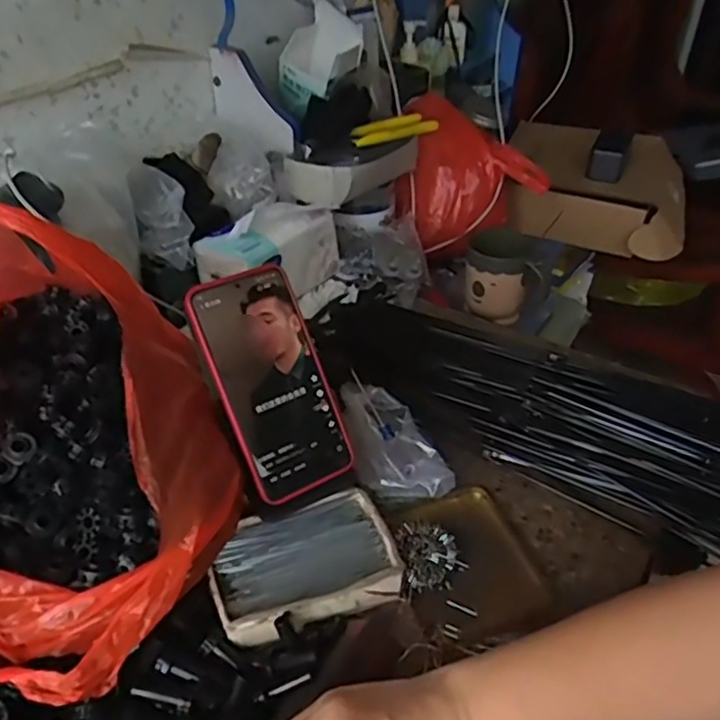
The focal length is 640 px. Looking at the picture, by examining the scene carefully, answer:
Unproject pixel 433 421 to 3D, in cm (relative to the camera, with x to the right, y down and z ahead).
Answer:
(6.9, 5.8, 59.9)

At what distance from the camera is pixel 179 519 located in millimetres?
393

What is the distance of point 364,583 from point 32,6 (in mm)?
615

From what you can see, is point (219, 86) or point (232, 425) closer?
point (232, 425)

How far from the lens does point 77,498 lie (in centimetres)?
41.1

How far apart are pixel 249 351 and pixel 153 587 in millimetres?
170

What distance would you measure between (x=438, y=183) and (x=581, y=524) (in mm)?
533

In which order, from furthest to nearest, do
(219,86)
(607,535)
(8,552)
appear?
(219,86)
(607,535)
(8,552)

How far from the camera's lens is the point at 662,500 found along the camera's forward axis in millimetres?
510

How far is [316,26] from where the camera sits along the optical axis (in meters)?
0.887

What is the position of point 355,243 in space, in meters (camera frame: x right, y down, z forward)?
(-0.006, -0.146, 0.807)

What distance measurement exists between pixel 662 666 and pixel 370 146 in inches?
26.10

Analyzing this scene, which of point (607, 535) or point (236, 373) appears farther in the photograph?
point (607, 535)

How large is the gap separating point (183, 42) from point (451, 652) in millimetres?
732

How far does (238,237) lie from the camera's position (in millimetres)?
682

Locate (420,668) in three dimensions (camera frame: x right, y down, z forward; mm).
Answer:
(40, 205, 426)

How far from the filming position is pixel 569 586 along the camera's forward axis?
0.477 meters

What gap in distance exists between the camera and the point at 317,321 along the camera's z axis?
70.3cm

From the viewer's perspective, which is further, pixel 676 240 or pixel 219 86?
pixel 676 240

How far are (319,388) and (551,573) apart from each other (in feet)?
0.736

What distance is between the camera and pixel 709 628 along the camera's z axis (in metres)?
0.341

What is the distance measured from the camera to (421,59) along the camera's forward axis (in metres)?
1.154

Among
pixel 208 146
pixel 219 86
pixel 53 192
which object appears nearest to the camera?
pixel 53 192
